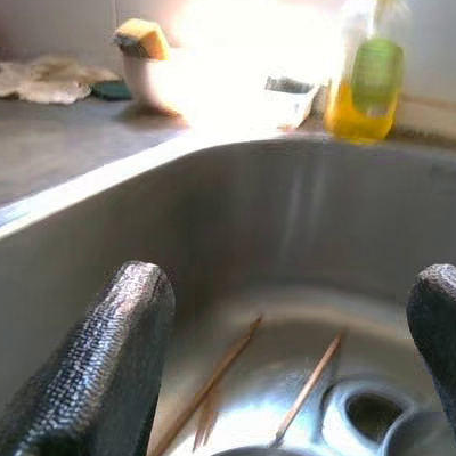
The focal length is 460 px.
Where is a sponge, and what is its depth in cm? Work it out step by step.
Pixel: (139, 37)
Edges: (140, 56), (144, 21)
Size in the image = √((144 - 140)² + (56 - 21)²) = 35 px
Real size ≈ 3.7 cm
Distance from the camera = focal length × real size / size in the image = 460 × 3.7 / 35 = 48.6 cm
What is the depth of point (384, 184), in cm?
46.3
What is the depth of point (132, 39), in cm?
46.8
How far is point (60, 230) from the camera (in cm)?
28.6
